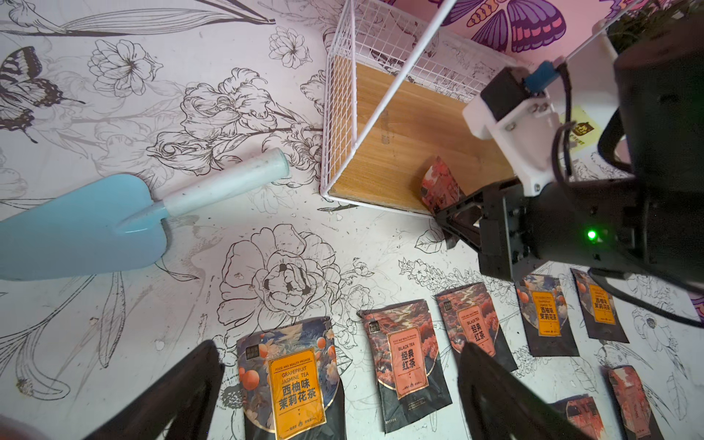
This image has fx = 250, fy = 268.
the pale blue plastic scoop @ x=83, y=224 left or right of hand:
left
left-right and up-down from the gripper axis to the grapefruit jasmine tea bag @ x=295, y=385:
left 3.4 cm, down 10.3 cm
the pale blue plastic scoop offset above or below gripper aim (wrist camera):
up 0.3 cm
the grapefruit jasmine tea bag z-depth:
18.7 cm
gripper advance to level with the pale blue plastic scoop:
9.2 cm
